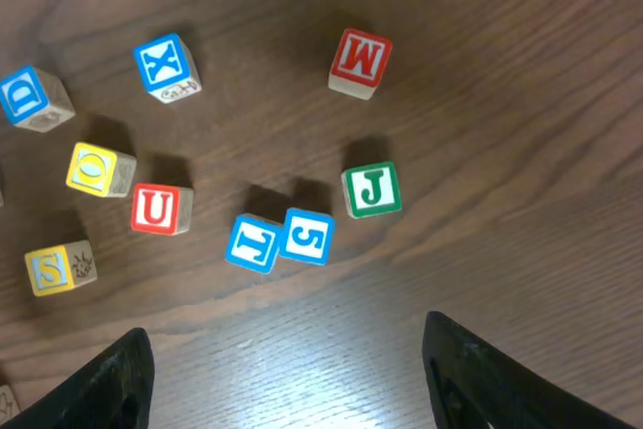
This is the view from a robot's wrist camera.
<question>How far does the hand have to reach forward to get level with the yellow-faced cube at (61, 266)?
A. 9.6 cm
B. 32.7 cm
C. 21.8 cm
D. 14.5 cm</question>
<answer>D. 14.5 cm</answer>
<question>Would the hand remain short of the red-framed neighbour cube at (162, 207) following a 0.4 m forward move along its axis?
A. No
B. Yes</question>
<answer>A. No</answer>
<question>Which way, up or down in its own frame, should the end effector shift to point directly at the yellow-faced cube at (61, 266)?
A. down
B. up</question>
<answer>A. down</answer>
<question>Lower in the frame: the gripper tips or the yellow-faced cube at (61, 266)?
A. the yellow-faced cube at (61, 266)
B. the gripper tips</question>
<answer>B. the gripper tips</answer>
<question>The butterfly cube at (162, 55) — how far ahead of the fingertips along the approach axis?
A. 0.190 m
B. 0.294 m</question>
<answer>A. 0.190 m</answer>
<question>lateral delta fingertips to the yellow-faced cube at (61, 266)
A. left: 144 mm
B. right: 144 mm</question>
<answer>A. left: 144 mm</answer>
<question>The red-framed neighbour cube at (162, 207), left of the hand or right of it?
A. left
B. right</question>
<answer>A. left</answer>
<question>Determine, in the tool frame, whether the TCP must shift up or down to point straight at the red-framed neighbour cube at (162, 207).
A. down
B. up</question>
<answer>A. down</answer>
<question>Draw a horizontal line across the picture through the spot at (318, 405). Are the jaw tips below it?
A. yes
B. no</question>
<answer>B. no</answer>
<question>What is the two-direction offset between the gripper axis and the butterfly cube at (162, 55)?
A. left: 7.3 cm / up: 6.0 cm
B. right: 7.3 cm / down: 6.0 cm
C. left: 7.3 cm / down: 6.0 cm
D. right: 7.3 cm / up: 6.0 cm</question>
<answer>A. left: 7.3 cm / up: 6.0 cm</answer>
